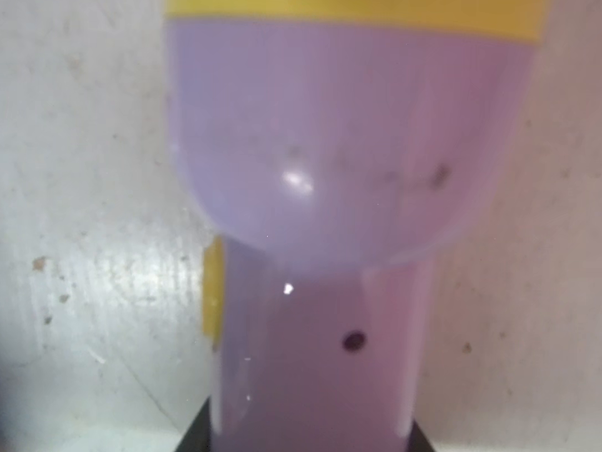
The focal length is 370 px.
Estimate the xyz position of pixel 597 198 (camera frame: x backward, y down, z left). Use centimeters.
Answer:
(-7.9, -0.6, -6.3)

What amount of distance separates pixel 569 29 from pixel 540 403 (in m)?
0.08

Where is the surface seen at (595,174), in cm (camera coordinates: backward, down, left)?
(-7.7, -1.0, -6.1)

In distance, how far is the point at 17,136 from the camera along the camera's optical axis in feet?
0.25

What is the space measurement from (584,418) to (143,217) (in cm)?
11.8

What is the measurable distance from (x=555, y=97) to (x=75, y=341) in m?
0.12

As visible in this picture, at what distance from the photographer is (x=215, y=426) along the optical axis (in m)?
0.07

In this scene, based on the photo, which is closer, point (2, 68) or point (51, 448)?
point (2, 68)

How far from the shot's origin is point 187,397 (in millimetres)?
99

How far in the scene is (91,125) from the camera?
0.07 metres

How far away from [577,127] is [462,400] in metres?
0.07

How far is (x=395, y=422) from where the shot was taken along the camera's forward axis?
0.07 meters

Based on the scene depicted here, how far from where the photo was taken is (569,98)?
7.2 cm

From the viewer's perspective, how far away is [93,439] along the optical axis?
0.342 ft

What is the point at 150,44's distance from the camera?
0.229 feet

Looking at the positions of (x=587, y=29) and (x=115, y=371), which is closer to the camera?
(x=587, y=29)

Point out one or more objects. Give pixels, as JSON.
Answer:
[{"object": "lilac flashlight", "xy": [334, 146]}]

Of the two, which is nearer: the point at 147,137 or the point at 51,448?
the point at 147,137
